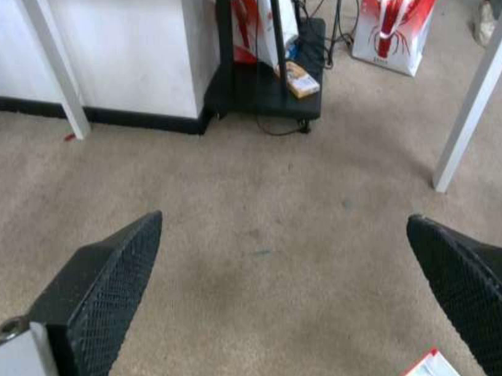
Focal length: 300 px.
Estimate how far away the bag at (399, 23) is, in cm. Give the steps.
Physical size ≈ 27.5 cm
Opposite edges: (360, 13), (427, 31)
Apparent size = √((427 - 360)² + (31 - 13)²) = 69 px
Distance from the camera = focal length × physical size / apparent size = 300 × 27.5 / 69 = 119.6 cm
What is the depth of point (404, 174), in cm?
93.4
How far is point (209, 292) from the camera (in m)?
0.704
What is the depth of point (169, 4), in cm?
83.9
